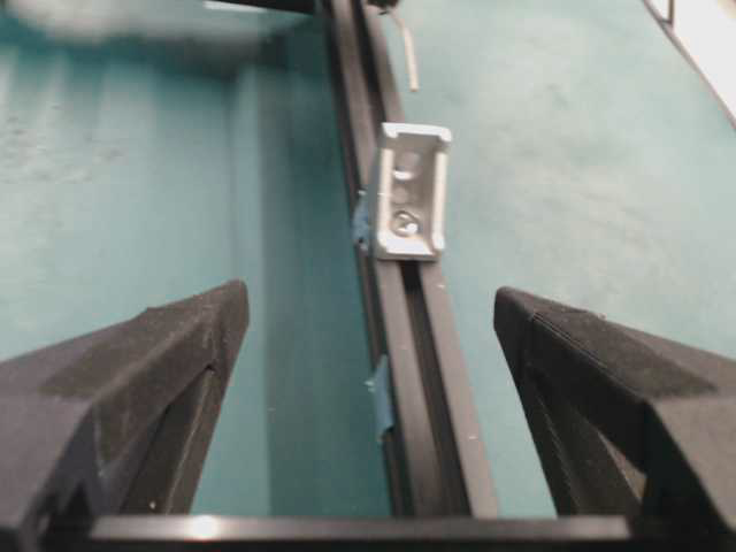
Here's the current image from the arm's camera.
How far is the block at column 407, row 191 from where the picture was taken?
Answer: 0.218 m
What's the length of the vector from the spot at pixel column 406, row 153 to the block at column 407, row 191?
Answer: 0.013 m
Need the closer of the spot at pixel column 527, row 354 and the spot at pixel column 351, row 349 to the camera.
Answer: the spot at pixel column 527, row 354
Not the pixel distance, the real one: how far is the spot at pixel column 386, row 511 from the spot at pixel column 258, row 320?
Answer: 0.071 m
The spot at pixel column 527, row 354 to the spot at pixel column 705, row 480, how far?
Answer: 0.055 m
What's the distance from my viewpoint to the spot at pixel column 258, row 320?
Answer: 0.229 m
